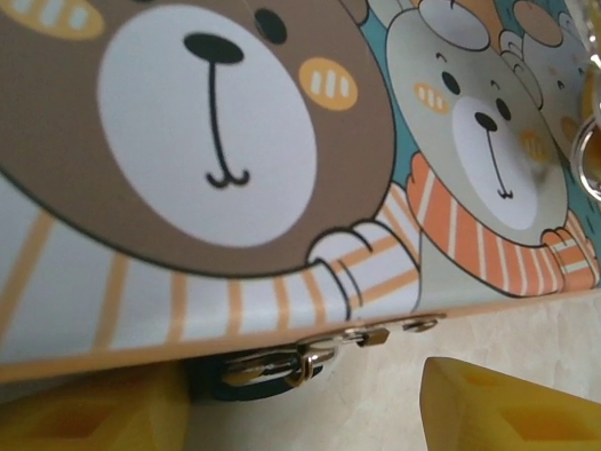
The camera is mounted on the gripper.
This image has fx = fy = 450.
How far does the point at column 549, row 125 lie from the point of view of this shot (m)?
0.091
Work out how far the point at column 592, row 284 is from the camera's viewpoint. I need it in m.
0.079
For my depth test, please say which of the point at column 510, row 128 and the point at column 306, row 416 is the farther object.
point at column 306, row 416
